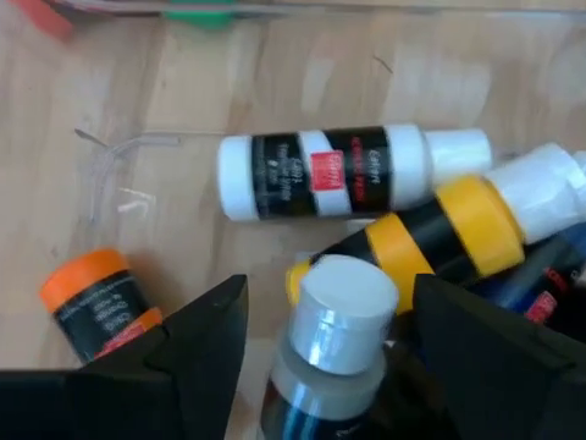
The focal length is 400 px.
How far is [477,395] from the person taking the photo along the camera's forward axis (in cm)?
7.6

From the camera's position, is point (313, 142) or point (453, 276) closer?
point (453, 276)

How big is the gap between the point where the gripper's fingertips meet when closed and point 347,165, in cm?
4.7

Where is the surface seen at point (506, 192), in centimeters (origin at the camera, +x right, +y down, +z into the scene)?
(6.3, -0.8, 11.8)

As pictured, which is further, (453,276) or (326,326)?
(453,276)

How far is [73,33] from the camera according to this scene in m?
0.183

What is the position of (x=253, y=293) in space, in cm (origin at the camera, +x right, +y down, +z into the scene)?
(-1.7, 3.2, 17.0)

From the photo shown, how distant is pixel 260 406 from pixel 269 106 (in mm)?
129

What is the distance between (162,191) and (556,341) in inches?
6.02

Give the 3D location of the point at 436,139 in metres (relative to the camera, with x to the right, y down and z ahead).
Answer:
(0.051, -0.028, 0.141)

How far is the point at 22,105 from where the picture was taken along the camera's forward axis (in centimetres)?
18.2

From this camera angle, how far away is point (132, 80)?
180 millimetres

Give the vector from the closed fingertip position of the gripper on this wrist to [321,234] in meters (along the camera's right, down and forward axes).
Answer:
(0.002, -0.013, 0.062)

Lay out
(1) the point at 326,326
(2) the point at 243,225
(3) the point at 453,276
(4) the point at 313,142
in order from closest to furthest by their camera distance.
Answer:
(1) the point at 326,326, (3) the point at 453,276, (4) the point at 313,142, (2) the point at 243,225

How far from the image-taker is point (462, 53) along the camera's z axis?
0.173 m

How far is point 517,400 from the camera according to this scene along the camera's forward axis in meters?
0.065

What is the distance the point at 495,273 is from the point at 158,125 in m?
0.147

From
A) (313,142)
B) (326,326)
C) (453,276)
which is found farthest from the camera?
(313,142)

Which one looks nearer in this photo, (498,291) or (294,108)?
(498,291)

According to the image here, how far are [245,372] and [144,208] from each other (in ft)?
0.275

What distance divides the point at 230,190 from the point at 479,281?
87 mm

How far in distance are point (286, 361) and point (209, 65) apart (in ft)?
0.444

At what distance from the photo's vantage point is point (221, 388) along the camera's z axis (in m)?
0.081

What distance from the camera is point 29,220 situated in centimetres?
17.8

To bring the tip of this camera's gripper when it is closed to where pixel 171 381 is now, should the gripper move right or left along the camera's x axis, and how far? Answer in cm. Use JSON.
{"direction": "left", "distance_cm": 2.8}

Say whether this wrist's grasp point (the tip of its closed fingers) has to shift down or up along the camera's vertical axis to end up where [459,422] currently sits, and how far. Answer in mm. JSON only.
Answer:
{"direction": "down", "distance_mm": 23}

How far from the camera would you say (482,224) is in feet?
0.378
